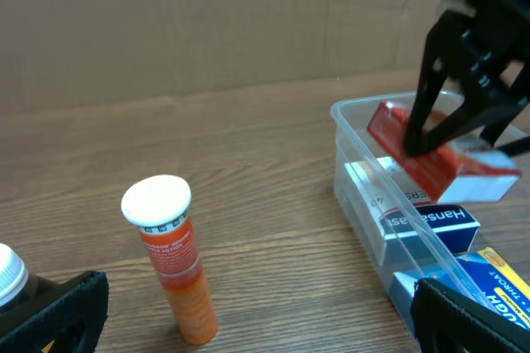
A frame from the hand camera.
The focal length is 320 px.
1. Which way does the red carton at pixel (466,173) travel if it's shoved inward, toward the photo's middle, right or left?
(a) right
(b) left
(b)
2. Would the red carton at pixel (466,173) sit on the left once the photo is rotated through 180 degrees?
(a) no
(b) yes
(b)
